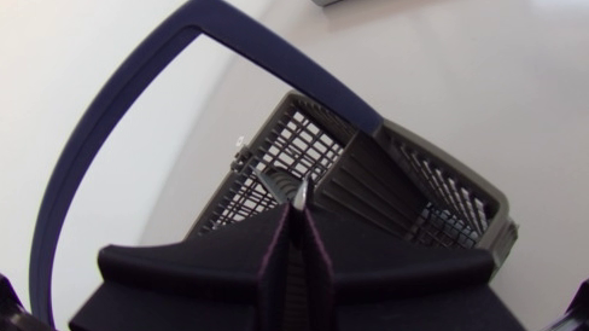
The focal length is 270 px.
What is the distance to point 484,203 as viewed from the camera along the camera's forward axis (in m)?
0.08

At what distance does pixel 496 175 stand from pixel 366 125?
131 millimetres

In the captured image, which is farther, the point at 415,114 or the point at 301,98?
the point at 415,114

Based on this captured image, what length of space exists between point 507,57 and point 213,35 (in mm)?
255

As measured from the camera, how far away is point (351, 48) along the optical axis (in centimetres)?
35.0

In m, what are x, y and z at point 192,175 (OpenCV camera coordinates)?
(-0.207, 0.024, 0.531)

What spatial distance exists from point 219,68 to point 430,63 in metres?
0.58

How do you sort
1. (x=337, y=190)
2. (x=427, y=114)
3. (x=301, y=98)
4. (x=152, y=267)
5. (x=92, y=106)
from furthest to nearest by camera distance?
(x=427, y=114), (x=301, y=98), (x=337, y=190), (x=92, y=106), (x=152, y=267)

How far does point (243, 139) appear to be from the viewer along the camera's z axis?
1.467 ft

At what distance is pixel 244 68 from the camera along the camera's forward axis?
1.972ft

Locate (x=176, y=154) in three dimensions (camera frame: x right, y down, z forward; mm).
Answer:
(-301, -24, 655)

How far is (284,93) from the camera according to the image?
42.1cm

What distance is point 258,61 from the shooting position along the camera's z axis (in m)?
0.08

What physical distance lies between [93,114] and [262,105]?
400 millimetres

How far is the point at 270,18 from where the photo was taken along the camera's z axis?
653 millimetres

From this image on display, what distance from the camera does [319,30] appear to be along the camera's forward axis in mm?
438

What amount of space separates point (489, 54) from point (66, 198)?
31.4cm

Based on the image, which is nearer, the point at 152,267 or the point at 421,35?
the point at 152,267

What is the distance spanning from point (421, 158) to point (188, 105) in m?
0.65

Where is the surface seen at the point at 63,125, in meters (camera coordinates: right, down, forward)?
(-0.534, -0.075, 0.460)

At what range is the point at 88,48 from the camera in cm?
46.4

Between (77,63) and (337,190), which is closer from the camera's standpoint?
(337,190)

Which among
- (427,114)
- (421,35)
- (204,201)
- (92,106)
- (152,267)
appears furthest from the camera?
(204,201)
